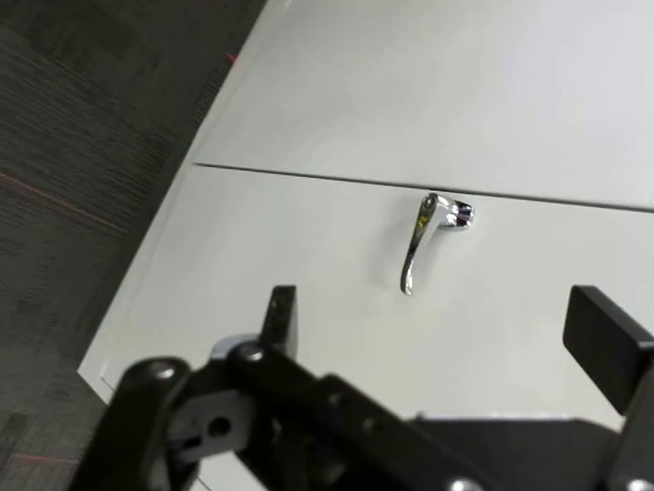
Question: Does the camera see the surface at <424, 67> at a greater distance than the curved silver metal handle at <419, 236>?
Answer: yes

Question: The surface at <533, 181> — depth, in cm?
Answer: Approximately 47.8 cm.

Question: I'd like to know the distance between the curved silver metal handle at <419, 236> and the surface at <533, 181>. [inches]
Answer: It comes to 4.7 in.

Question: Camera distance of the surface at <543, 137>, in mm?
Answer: Estimated at 493 mm.

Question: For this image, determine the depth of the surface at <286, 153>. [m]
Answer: About 0.775 m from the camera.

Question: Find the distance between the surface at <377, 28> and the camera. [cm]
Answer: Around 75.2 cm.

